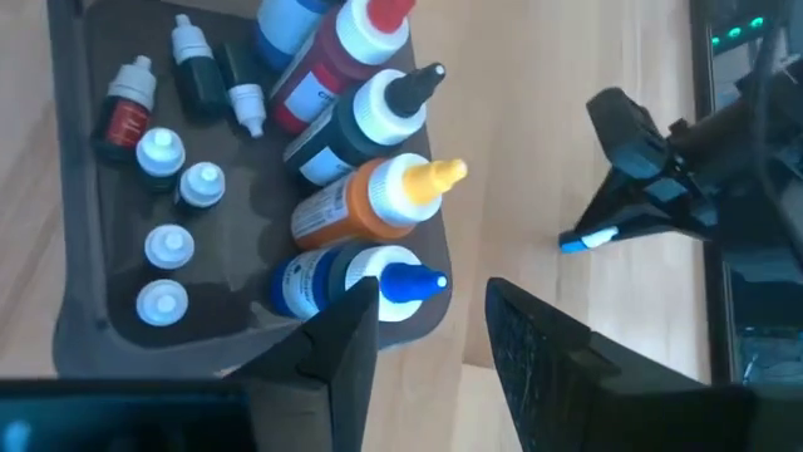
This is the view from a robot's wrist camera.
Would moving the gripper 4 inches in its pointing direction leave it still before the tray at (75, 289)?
no
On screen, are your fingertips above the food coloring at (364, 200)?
no
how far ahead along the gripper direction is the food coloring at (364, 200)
62 millimeters
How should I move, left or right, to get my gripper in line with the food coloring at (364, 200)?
left
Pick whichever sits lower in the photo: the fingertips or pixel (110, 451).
pixel (110, 451)
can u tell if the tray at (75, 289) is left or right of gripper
left
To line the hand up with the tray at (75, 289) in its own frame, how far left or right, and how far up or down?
148 millimeters left; 30 millimeters down
